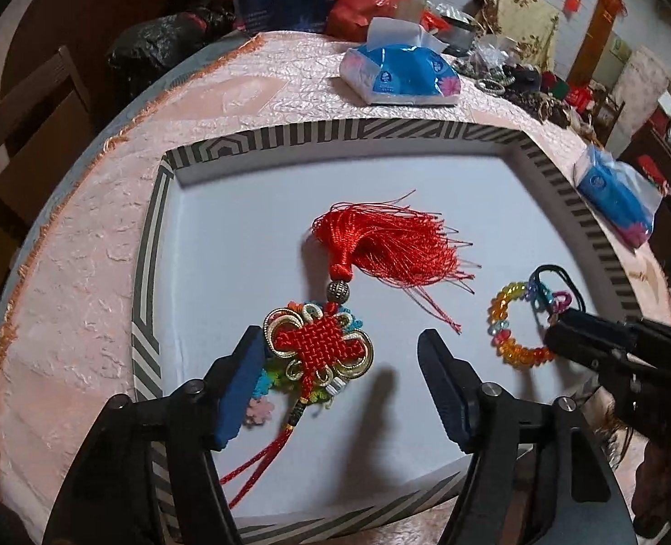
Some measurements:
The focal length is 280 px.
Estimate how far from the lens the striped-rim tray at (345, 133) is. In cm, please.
Approximately 19.1 cm.
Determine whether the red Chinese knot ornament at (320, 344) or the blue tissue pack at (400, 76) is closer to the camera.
The red Chinese knot ornament.
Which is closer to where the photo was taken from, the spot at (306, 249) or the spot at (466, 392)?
The spot at (466, 392).
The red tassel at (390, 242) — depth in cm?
Approximately 16.9 cm.
